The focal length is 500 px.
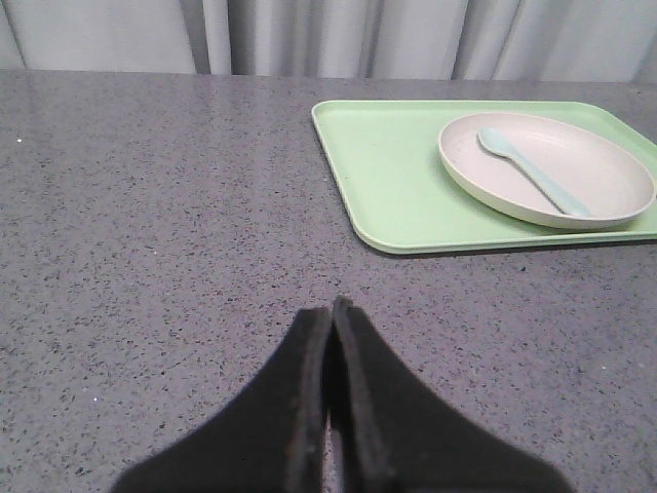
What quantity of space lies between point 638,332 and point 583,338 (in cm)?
4.3

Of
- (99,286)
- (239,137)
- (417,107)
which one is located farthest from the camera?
(417,107)

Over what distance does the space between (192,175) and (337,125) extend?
0.18m

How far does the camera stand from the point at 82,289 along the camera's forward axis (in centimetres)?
33.3

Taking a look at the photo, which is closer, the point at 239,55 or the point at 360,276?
the point at 360,276

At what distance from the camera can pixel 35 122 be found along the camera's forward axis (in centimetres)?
50.1

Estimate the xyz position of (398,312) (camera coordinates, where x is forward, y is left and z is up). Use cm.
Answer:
(34.2, -4.7, -6.1)

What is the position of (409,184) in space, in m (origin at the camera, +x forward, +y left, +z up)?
(0.472, -0.075, 0.037)

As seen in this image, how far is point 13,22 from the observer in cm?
56.8

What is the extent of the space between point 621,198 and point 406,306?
0.26 m

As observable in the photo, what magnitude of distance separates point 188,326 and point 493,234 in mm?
253

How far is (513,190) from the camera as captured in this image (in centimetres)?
47.3

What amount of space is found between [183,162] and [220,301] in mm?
184

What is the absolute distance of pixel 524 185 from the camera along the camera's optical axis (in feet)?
1.57

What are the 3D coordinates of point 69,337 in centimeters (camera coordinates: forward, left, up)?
(30.2, 15.5, -6.8)

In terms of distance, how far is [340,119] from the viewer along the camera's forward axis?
0.57 m

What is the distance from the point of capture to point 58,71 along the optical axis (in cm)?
60.1

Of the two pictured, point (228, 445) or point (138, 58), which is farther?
point (138, 58)

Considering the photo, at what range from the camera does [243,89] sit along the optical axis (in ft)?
2.01

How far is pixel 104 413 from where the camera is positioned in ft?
0.87

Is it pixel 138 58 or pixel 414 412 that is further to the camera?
pixel 138 58

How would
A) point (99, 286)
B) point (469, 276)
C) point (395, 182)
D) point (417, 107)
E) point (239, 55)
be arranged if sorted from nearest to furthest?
point (99, 286), point (469, 276), point (395, 182), point (417, 107), point (239, 55)

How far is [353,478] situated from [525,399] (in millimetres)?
258
